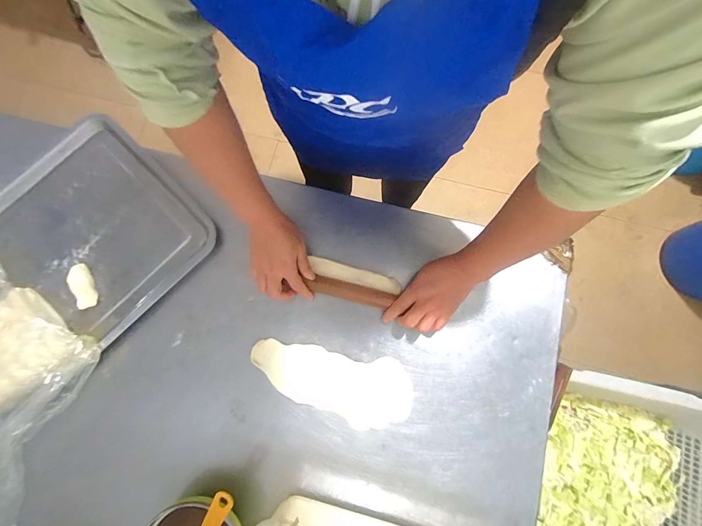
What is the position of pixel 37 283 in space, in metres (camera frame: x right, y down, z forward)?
(-0.509, 0.034, 0.521)

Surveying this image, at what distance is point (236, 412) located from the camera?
0.490m

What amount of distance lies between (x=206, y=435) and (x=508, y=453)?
450mm

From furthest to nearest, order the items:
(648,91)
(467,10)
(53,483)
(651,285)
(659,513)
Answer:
1. (651,285)
2. (659,513)
3. (53,483)
4. (648,91)
5. (467,10)

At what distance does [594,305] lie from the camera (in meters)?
1.274

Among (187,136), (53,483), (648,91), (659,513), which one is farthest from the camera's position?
(659,513)

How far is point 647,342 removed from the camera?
121.2 cm

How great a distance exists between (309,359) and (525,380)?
0.333m

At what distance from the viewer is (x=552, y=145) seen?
0.904 ft

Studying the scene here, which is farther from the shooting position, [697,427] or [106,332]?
[697,427]

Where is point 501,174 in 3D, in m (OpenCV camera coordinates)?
(0.599, -0.351, 1.274)

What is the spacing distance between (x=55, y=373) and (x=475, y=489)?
62.2cm

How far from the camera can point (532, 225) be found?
1.173 ft

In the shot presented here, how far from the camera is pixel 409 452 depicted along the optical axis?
1.569 feet

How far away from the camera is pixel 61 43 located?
1.574 metres

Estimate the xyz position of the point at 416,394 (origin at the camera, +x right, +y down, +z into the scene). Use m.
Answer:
(0.101, 0.203, 0.495)

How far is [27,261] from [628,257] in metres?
1.840

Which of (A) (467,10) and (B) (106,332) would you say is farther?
(B) (106,332)

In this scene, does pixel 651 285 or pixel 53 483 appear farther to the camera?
pixel 651 285

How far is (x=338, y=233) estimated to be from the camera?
537 mm

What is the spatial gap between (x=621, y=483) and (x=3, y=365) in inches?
42.11

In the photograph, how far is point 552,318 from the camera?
0.509 m

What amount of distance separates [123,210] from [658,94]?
2.225 feet
